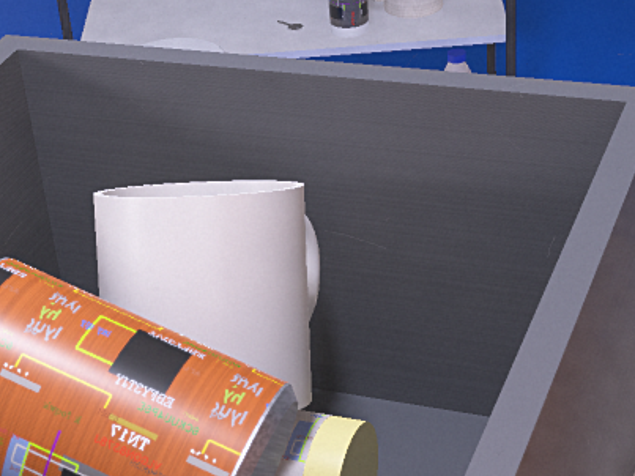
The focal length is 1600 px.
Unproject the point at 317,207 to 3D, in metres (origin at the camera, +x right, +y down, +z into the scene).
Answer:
(0.000, -0.014, 0.712)

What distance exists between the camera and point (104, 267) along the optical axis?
626 mm

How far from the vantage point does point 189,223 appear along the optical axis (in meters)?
0.60

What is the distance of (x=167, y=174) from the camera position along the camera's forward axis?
731 mm

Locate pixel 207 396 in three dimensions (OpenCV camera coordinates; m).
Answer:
(-0.034, 0.048, 0.485)

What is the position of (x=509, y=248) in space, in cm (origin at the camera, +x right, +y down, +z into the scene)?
(8.2, 0.4, 68.9)

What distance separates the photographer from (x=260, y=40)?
95.89 inches

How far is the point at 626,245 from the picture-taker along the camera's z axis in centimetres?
59.1

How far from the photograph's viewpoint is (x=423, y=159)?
681 millimetres

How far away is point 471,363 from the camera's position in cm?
72.8

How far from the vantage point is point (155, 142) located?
2.377 ft

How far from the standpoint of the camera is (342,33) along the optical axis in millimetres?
2418
